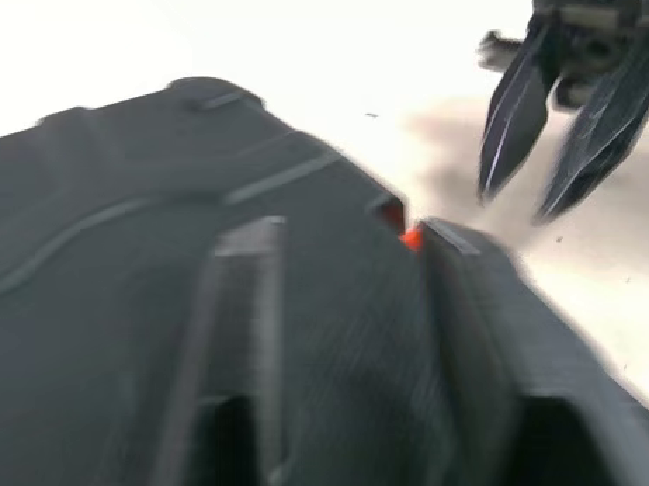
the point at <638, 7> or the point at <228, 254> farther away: the point at <638, 7>
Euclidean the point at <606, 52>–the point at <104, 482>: 19.1 centimetres
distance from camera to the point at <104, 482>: 8.9 centimetres
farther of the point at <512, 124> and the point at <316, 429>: the point at <512, 124>
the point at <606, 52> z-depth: 18.5 centimetres
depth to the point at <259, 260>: 8.7 centimetres
